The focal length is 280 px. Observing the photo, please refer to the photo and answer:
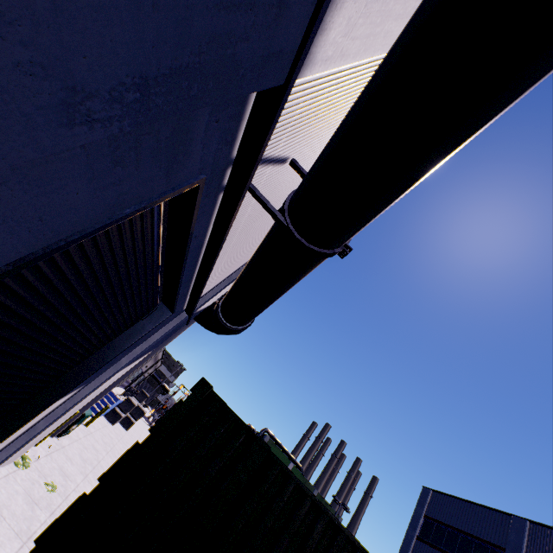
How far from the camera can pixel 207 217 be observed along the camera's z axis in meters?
3.79

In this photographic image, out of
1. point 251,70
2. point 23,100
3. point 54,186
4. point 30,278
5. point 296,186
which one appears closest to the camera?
point 23,100

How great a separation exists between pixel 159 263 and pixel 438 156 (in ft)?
14.0

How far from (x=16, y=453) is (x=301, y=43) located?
8.73 meters

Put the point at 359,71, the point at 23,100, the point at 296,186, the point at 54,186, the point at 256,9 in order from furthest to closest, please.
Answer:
1. the point at 296,186
2. the point at 359,71
3. the point at 54,186
4. the point at 256,9
5. the point at 23,100

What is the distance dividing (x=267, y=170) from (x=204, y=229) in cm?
126

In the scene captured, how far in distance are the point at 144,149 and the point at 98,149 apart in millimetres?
342

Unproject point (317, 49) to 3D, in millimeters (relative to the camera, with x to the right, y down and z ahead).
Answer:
(318, -1759, 2145)

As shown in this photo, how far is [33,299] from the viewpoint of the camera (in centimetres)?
292

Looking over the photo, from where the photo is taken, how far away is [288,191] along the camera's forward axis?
5852 millimetres

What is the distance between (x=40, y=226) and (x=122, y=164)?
68 cm

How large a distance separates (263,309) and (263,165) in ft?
11.8

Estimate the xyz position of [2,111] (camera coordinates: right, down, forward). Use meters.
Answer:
(-1.00, -0.60, 1.01)

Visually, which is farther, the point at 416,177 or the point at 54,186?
the point at 416,177

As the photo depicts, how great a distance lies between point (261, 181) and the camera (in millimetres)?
4188

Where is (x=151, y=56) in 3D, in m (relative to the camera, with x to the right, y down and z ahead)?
(-0.56, -0.99, 1.25)

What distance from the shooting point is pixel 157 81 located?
137cm

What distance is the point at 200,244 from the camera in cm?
447

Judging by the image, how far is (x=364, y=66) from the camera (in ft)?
11.8

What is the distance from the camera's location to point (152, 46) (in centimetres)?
122

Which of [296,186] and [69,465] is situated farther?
[69,465]

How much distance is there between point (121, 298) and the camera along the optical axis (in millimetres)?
4672

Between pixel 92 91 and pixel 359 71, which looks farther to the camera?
pixel 359 71
